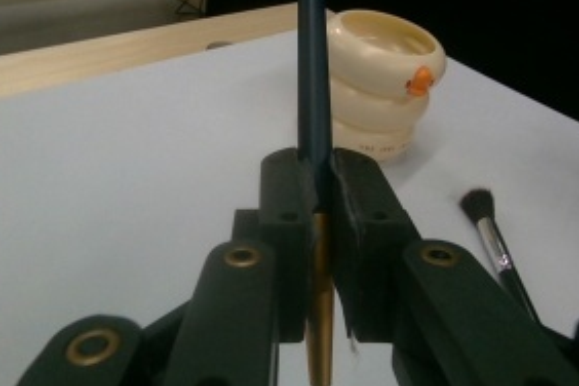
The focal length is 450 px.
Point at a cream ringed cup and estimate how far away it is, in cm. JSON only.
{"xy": [382, 76], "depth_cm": 31.7}
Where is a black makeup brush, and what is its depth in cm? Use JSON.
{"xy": [495, 239], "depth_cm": 31.6}
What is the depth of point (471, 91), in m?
0.522
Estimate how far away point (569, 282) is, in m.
0.313
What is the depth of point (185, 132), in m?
0.358
